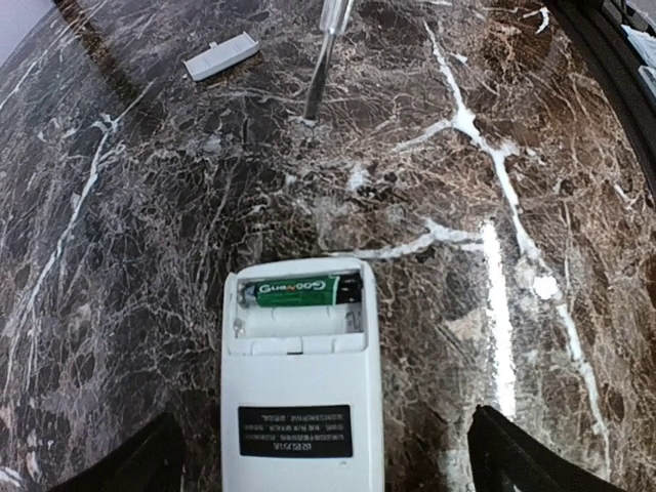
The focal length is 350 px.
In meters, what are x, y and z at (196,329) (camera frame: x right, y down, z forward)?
(-0.051, 0.034, 0.137)

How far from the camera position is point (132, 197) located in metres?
0.171

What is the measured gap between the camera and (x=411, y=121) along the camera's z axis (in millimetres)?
166

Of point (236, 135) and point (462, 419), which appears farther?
point (236, 135)

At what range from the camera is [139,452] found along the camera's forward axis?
0.067m

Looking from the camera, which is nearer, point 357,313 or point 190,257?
point 357,313

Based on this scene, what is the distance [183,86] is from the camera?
204 mm

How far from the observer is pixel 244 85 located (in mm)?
194

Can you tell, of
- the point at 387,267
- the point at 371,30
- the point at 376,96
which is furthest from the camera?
the point at 371,30

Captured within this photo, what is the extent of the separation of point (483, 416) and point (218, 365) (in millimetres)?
97

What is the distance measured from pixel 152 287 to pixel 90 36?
0.334 metres

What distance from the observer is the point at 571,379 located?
0.108 metres

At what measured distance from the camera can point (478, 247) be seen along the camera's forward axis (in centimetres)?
13.6

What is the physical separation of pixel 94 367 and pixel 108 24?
14.29 inches

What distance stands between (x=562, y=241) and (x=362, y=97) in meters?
0.124

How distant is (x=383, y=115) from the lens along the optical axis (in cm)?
17.0

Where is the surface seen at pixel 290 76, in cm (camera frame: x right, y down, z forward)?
(-1.7, -10.2, 19.2)

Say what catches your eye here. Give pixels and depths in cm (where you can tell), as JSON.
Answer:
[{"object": "white remote control", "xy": [302, 390], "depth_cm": 10.6}, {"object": "screwdriver shaft", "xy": [320, 67]}]
